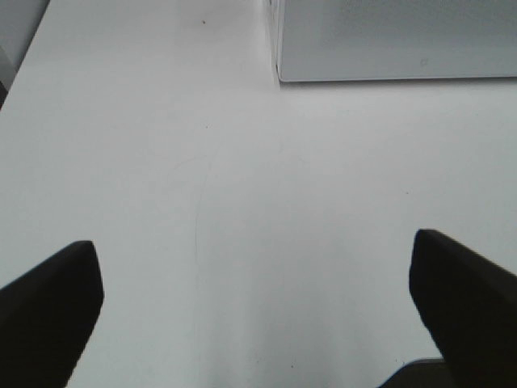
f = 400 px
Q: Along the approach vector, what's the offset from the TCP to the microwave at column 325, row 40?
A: 378 mm
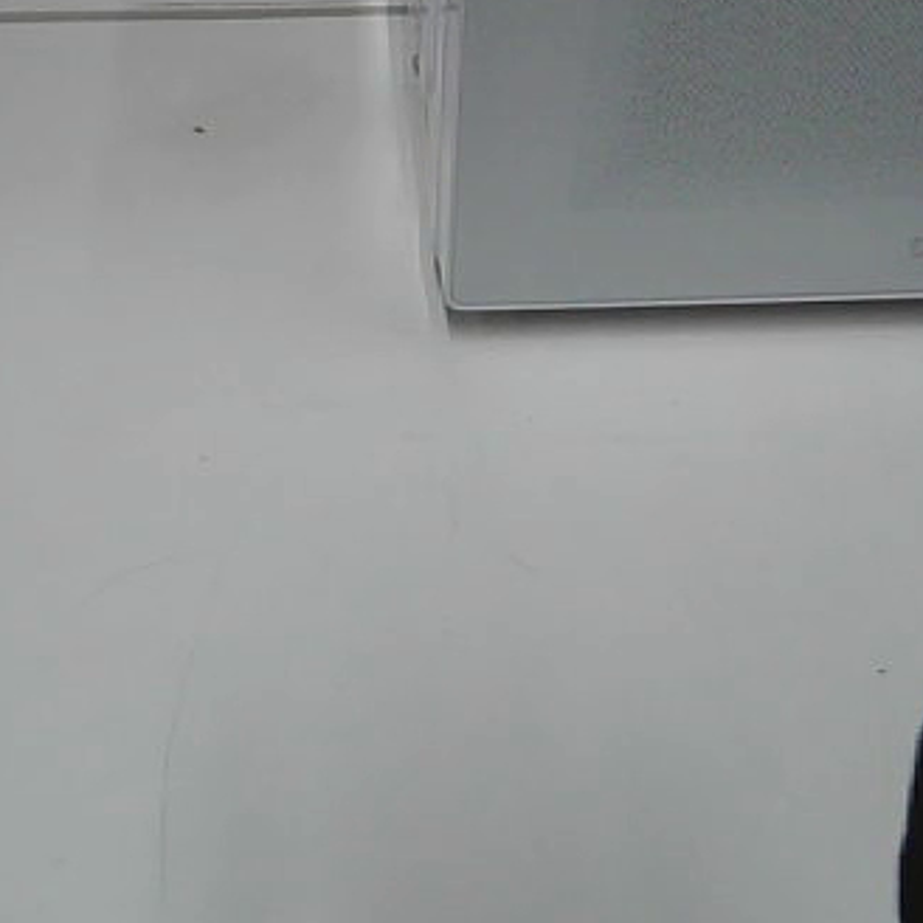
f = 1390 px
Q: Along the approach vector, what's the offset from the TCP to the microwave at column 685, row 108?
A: 374 mm
